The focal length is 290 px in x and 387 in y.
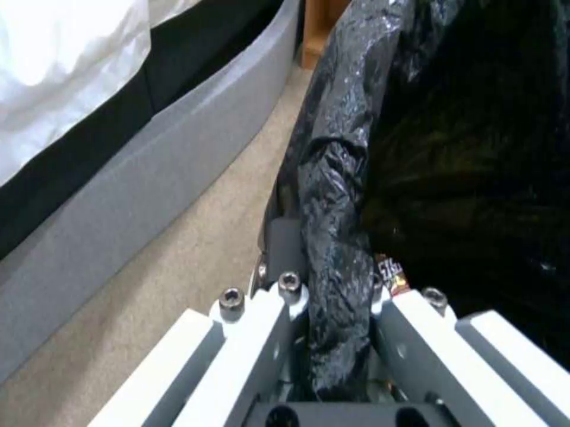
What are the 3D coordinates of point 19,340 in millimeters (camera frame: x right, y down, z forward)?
(-419, 153, 450)

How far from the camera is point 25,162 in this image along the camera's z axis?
32.2 centimetres

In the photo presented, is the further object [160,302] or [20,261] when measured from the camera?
[160,302]

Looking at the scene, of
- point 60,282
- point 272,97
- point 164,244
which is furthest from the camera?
point 272,97

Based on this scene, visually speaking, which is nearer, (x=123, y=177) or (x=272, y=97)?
(x=123, y=177)

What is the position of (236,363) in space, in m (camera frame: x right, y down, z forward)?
(-0.012, 0.028, 0.070)

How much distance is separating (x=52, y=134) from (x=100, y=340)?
30.2cm

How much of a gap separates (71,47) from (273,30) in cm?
64.0

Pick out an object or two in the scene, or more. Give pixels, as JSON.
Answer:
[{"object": "black bag", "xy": [332, 237]}]

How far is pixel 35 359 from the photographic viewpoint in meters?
0.482

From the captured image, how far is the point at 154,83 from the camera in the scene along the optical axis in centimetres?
52.8

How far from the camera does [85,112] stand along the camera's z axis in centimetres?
35.8

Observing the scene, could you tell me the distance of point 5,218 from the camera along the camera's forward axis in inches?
13.95

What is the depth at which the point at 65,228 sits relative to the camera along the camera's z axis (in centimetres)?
44.8

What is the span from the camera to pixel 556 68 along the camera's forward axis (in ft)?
0.501

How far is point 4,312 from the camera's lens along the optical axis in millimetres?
413

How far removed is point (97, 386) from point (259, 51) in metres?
0.669

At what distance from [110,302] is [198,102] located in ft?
1.135
